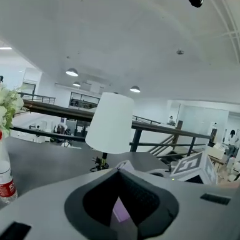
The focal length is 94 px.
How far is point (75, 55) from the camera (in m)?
3.458
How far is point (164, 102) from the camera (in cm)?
461.5
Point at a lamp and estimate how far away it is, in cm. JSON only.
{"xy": [113, 123], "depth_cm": 27.3}
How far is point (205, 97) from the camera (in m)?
2.558
